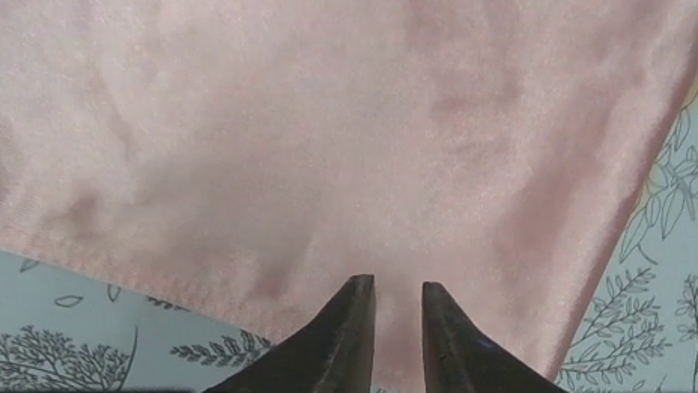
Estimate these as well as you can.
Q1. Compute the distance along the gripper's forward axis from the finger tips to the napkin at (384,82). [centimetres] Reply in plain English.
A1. Close to 5.2cm.

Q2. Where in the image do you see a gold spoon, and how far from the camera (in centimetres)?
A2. I don't see a gold spoon.

